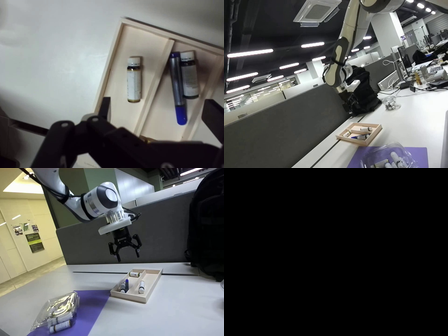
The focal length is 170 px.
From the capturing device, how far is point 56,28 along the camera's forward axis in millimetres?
325

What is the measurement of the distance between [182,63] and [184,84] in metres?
0.035

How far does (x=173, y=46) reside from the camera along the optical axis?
283 mm

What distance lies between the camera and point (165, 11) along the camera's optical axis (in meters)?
0.281

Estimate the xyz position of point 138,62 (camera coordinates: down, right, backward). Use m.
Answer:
(-0.038, 0.047, -0.294)

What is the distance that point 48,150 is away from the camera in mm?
89

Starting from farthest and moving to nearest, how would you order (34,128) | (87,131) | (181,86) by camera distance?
(34,128)
(181,86)
(87,131)

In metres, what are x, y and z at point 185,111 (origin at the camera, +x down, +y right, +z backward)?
(0.049, 0.132, -0.296)

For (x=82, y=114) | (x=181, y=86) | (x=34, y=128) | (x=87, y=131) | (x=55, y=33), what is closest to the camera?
(x=87, y=131)

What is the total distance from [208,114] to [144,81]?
0.170m

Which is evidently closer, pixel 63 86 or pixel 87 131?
pixel 87 131

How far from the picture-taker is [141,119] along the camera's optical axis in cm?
32.0

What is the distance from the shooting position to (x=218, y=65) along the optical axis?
27.5 centimetres

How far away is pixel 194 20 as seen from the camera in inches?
10.79

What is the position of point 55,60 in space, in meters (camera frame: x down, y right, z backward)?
(-0.046, -0.109, -0.340)

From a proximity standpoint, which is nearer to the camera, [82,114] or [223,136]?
[223,136]

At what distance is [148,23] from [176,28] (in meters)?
0.048

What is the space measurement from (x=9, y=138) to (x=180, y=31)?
420 millimetres

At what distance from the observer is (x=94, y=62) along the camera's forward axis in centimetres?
32.6

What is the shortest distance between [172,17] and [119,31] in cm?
9.2

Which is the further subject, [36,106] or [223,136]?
[36,106]

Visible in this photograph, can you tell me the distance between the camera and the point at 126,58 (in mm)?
309

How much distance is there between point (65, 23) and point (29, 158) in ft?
1.009
